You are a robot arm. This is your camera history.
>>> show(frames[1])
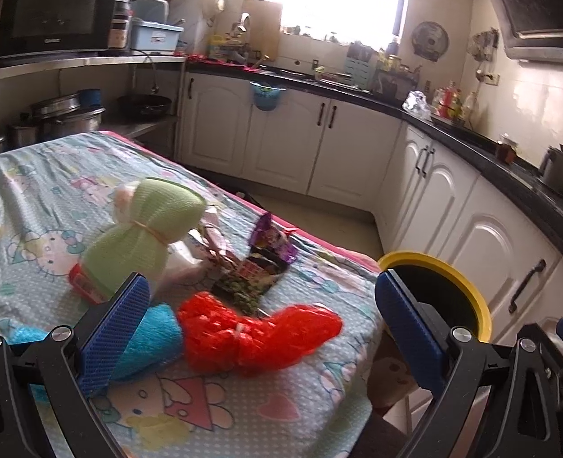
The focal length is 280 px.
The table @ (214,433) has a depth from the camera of 0.5 ft.
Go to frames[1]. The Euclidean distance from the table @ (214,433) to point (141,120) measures 4.7 ft.
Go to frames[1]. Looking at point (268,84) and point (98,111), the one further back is point (268,84).
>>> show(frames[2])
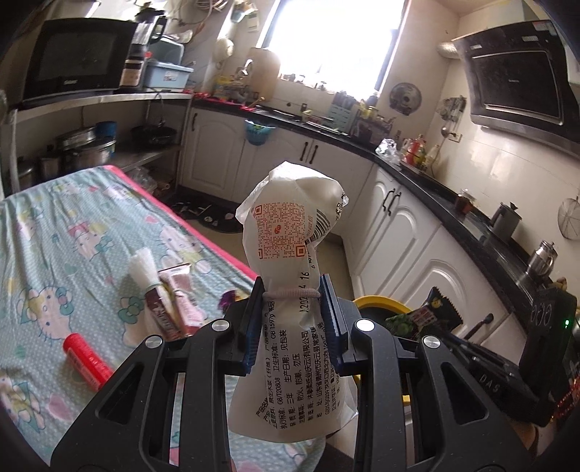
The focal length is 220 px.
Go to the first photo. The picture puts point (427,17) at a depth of 4.5 ft.
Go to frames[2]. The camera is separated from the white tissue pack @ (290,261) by 0.3 ft.
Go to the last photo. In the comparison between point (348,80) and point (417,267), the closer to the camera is point (417,267).
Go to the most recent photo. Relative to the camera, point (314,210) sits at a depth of 0.4 ft.
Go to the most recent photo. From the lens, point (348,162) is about 4.4 ft away.
